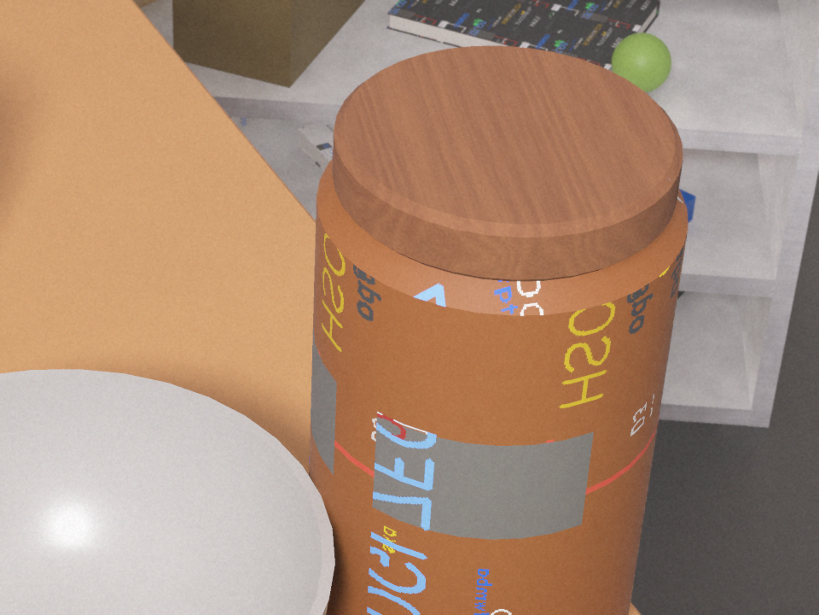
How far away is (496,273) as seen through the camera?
456 mm

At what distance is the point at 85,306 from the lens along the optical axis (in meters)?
0.672

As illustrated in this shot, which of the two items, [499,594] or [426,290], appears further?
[499,594]

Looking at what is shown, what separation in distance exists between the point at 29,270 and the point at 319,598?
23.0 cm

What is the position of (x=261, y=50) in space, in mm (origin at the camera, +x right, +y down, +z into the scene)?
(-116, -200, 1668)

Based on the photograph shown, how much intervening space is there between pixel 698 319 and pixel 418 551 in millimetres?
1442

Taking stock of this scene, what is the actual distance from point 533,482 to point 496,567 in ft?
0.089

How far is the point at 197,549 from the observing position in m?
0.558

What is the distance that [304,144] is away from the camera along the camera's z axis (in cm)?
185.9

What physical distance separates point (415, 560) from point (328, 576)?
2.1 cm

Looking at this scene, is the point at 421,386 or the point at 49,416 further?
the point at 49,416

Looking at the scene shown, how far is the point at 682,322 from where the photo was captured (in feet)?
6.289

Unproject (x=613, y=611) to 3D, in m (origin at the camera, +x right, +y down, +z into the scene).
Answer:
(0.051, 0.076, 0.537)

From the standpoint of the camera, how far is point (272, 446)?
53.7cm

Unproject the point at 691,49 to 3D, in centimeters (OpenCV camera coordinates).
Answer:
(23.2, -21.2, 175.9)

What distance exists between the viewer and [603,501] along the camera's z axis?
1.650 feet

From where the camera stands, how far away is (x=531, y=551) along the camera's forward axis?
501 millimetres

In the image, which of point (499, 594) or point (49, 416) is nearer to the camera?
point (499, 594)

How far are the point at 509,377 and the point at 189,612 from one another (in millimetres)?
133

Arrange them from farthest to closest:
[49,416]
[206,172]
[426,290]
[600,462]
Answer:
1. [206,172]
2. [49,416]
3. [600,462]
4. [426,290]

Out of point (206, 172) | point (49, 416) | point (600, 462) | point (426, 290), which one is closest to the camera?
point (426, 290)

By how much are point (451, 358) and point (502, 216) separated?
0.035m

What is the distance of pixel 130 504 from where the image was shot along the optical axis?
0.565 meters
